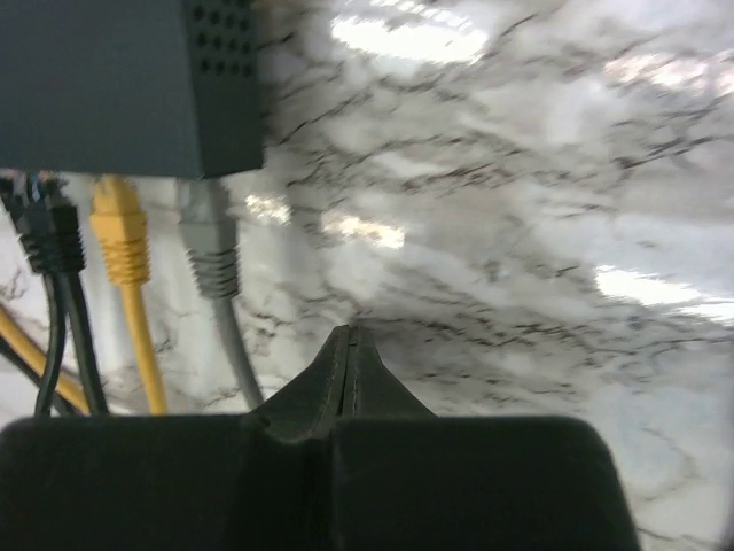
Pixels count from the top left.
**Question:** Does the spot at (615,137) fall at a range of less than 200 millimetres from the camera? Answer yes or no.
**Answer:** Yes.

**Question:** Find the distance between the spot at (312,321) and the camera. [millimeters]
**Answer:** 156

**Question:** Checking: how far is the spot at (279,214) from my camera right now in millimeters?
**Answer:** 144

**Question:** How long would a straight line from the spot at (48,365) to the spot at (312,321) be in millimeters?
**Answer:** 112

